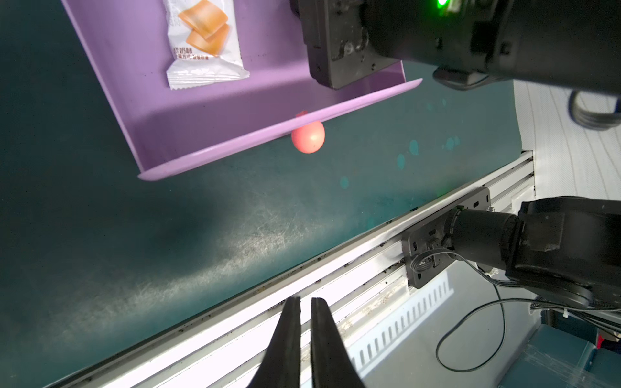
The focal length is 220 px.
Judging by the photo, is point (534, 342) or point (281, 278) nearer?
point (281, 278)

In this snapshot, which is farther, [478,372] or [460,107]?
[478,372]

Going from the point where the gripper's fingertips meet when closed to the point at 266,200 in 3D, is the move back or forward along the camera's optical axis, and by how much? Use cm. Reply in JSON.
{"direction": "forward", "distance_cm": 8.5}

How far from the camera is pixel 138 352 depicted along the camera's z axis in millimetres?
143

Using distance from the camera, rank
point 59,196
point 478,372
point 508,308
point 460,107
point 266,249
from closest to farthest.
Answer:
point 59,196
point 266,249
point 460,107
point 478,372
point 508,308

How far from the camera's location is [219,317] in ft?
0.543

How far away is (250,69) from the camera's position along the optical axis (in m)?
0.167

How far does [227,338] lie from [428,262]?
9.09 inches

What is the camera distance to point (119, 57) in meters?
0.130

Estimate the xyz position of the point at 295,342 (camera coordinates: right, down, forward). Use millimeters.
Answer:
(-4, 48, 73)

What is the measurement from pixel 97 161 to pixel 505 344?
0.612 m

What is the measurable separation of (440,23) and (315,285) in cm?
19.4

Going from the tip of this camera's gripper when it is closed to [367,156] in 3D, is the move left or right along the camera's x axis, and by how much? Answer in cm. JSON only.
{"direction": "right", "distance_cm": 6.4}

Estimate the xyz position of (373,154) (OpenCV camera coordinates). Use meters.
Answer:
(0.071, -0.035, 0.234)

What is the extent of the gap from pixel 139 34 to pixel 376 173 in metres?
0.219

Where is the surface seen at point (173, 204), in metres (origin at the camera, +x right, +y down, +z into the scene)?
(-0.092, 0.009, 0.149)

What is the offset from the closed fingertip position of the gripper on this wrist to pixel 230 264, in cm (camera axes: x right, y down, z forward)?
(-6.0, 0.4, 7.3)

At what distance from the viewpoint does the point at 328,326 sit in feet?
0.247

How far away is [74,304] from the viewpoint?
0.418ft

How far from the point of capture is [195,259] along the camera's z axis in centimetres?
15.7

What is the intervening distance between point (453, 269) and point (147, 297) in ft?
1.158

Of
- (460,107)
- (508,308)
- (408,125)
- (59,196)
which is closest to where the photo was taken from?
(59,196)

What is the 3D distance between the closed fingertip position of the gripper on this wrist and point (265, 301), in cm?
10.0

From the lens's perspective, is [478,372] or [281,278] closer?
[281,278]

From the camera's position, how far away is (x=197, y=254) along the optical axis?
157mm

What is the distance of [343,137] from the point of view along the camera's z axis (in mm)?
215

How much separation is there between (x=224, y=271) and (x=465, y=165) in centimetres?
34.6
